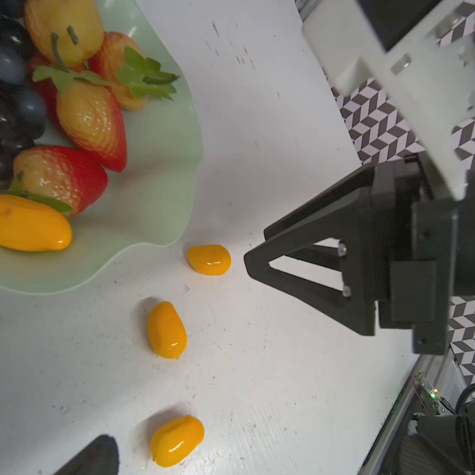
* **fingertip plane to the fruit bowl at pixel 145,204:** 5 inches
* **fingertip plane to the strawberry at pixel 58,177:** 4 inches
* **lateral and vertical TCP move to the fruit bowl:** 3 inches left; 2 inches up
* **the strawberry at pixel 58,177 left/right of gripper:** left
